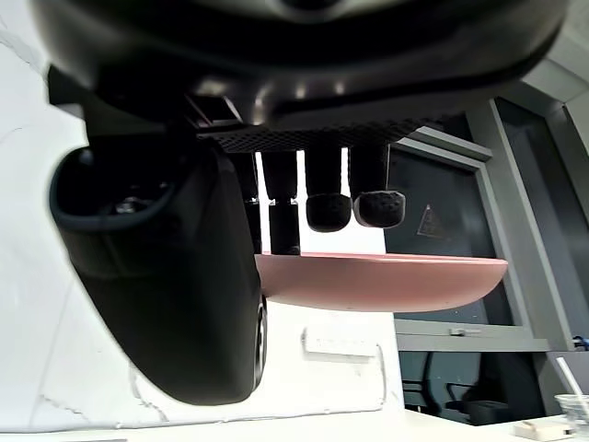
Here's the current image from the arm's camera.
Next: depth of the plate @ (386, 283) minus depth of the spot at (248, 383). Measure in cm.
around 2.1 cm

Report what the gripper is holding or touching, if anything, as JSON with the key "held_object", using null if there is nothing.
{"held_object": "pink dish"}

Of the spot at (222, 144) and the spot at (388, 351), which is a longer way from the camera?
the spot at (388, 351)

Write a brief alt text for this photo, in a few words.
Black robotic hand gripping a pink dish

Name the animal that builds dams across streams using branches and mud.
The beaver

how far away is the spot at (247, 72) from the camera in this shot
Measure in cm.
around 4.8 cm

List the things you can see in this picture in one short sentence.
A black robotic hand, a pink dish, a white marbled surface, a white power strip, dark windows with grey frames, a chair and a clear cup with a straw are in view.

